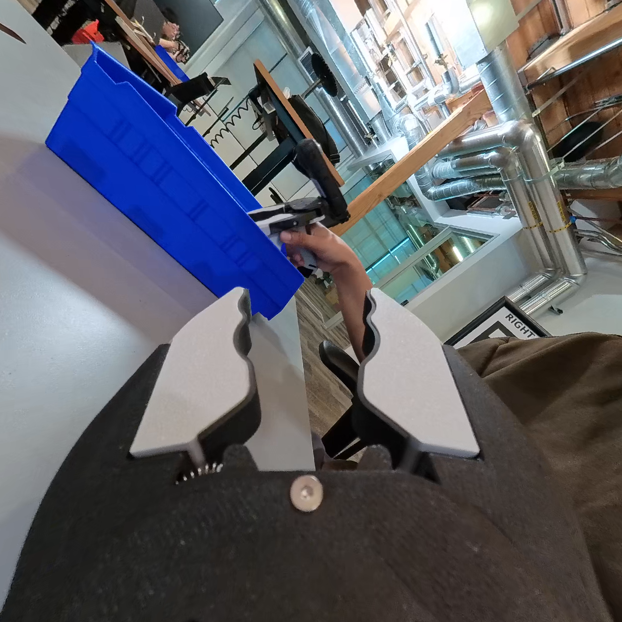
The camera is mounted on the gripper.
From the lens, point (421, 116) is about 3.57 m away.
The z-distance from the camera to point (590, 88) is 2.33 m.
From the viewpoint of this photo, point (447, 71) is 2.35 m away.
